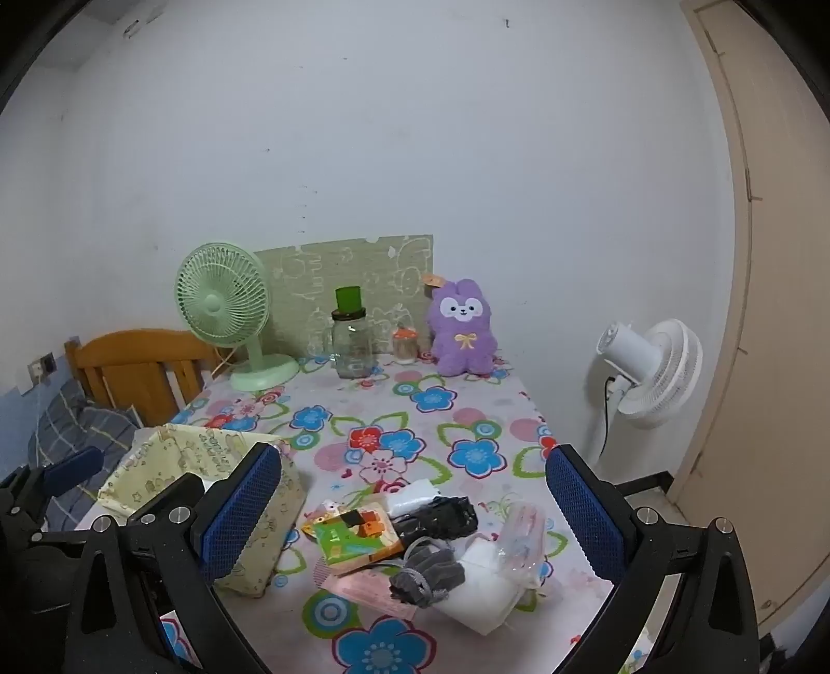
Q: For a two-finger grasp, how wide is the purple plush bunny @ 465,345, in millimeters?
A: The purple plush bunny @ 465,345: about 121 mm.
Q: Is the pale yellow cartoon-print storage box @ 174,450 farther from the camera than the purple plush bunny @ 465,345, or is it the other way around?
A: Farther: the purple plush bunny
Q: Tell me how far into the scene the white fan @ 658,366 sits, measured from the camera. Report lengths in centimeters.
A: Around 59.3 cm.
